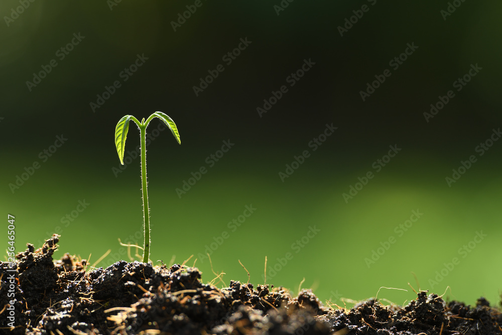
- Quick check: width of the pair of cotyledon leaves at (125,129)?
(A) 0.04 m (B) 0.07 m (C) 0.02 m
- C
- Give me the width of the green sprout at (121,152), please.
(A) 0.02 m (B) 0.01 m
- A
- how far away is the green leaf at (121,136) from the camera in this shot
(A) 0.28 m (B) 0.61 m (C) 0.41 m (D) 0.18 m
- D
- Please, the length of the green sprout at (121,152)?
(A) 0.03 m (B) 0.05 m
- B
